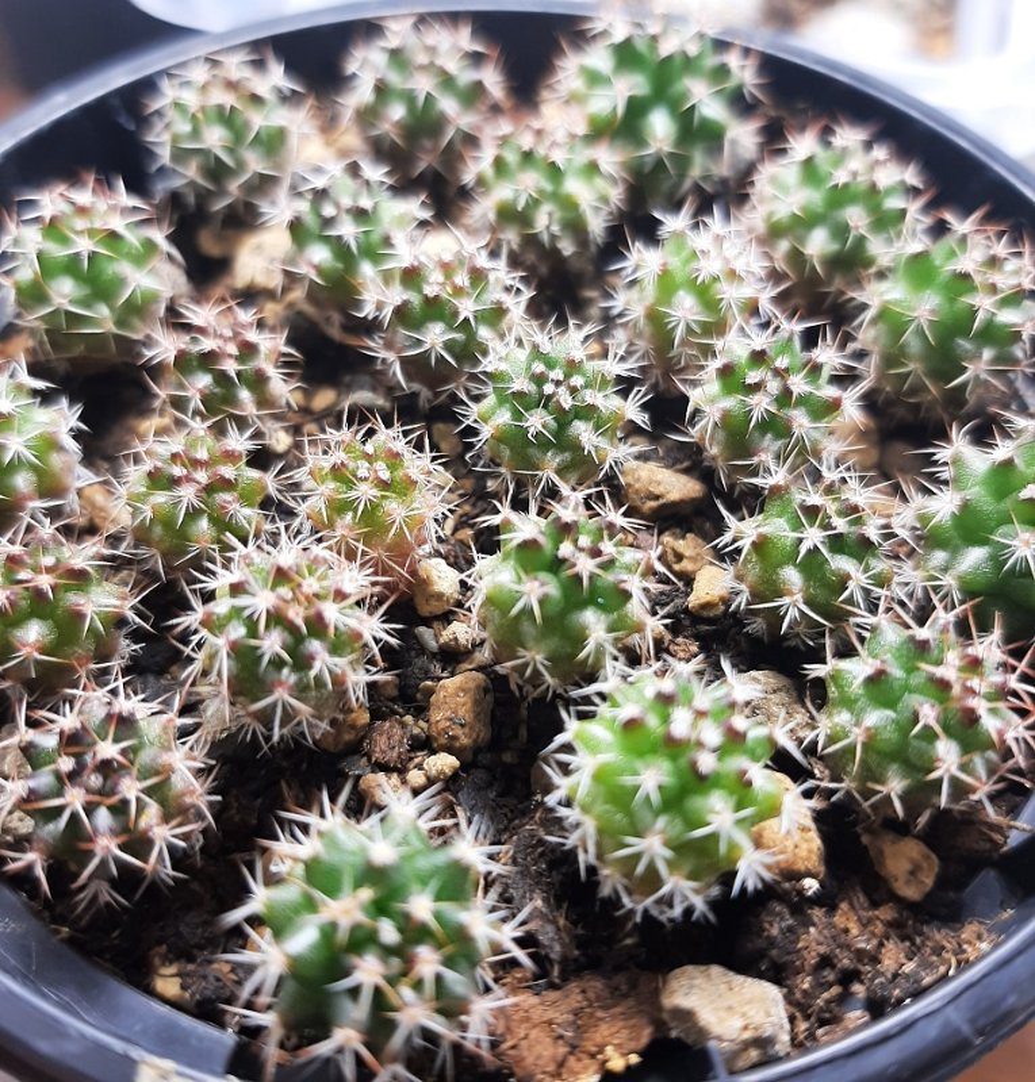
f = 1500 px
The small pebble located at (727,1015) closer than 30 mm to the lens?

No

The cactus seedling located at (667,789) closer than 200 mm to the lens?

Yes

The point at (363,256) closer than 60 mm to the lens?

No

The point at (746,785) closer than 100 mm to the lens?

Yes

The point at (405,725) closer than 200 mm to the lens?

Yes

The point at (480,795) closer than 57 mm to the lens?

No

